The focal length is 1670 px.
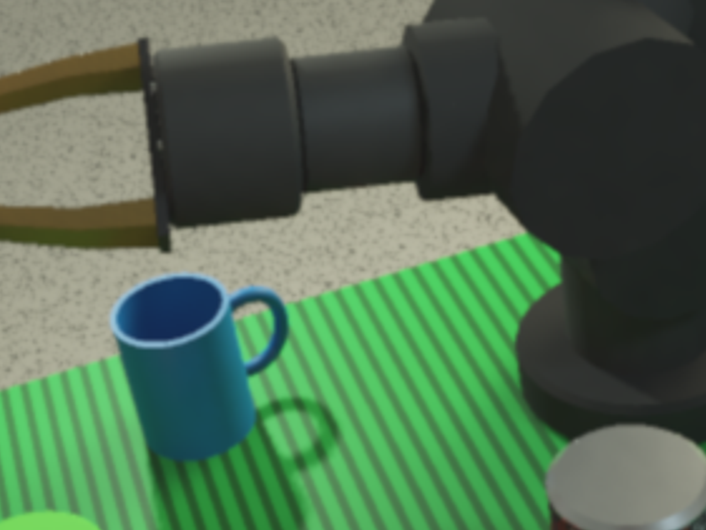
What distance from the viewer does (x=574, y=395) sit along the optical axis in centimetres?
93.5

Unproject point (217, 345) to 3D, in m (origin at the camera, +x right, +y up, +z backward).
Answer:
(-0.078, -0.046, -0.954)

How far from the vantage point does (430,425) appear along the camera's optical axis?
984mm

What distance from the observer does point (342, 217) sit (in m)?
2.720

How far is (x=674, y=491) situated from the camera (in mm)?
757

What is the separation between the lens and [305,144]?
0.752 m

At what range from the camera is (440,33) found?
763 millimetres

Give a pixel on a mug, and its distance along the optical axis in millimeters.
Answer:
(194,373), 952 millimeters

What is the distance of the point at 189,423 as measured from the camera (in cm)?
97.1

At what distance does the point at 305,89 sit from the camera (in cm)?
75.3
